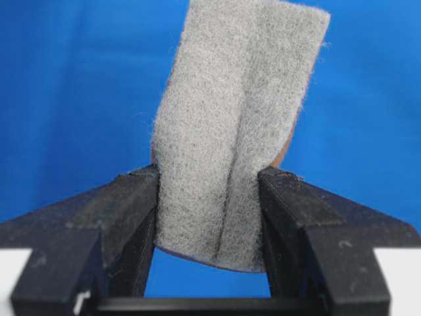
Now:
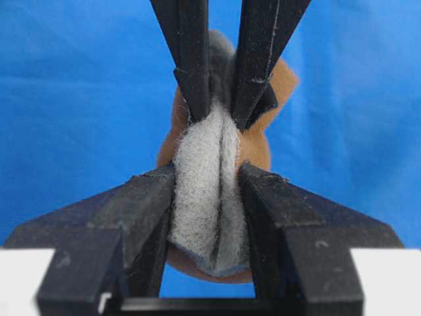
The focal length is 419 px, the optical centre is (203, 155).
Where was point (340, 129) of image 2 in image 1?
out of view
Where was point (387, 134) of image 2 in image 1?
out of view
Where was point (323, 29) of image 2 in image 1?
out of view
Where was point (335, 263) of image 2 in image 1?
on the gripper
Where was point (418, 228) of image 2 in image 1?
out of view
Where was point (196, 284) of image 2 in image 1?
hidden
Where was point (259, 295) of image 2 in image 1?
on the gripper
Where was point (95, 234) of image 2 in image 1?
on the gripper
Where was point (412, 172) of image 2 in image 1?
out of view
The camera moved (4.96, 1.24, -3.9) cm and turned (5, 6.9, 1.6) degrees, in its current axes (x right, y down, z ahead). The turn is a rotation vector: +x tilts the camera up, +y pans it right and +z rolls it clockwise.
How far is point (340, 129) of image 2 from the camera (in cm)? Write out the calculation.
In image 1: out of view, so can't triangulate
Depth by eye ≈ 30.0 cm
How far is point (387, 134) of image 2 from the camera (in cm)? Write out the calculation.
In image 1: out of view, so can't triangulate
Depth by eye ≈ 29.9 cm
